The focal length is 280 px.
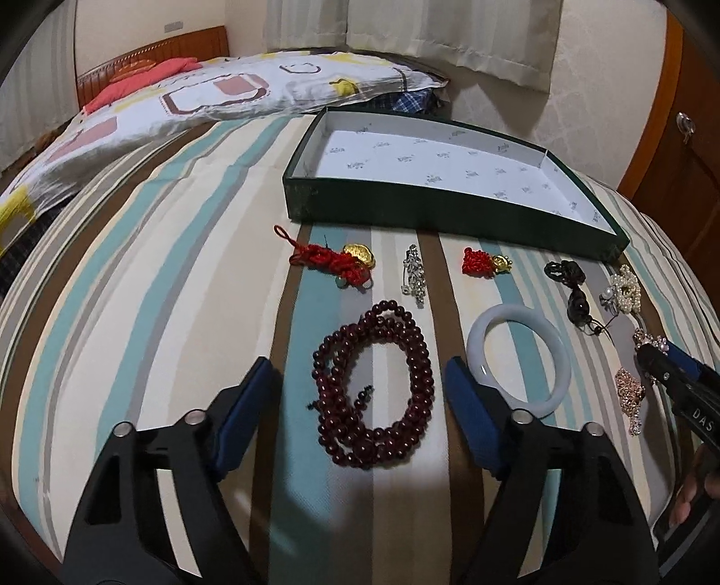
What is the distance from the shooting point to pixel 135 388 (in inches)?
4.03

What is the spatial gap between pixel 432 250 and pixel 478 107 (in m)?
0.950

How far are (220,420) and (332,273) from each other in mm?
107

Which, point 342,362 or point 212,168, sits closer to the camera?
point 342,362

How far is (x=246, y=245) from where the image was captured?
173 mm

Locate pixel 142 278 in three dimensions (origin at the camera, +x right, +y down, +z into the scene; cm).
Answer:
(-14.9, -0.8, 14.7)

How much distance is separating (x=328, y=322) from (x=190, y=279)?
0.093 m

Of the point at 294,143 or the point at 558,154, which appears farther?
the point at 558,154

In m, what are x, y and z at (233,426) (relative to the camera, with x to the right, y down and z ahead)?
(-0.039, 0.042, 0.071)

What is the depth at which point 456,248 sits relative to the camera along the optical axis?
0.187 meters

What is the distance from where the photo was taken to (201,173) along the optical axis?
235 mm

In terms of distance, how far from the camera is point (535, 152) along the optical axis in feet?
1.034

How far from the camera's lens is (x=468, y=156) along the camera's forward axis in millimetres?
307

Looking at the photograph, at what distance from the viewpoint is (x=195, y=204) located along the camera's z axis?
0.200m

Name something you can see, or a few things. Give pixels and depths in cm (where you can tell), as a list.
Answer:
- green box (450, 216): 18.3 cm
- white bangle (518, 356)
- striped bedcover (135, 279): 14.5 cm
- dark red bead strand (374, 387)

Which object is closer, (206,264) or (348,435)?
(348,435)

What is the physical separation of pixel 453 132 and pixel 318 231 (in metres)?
0.263

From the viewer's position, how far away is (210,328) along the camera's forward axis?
5.17 inches
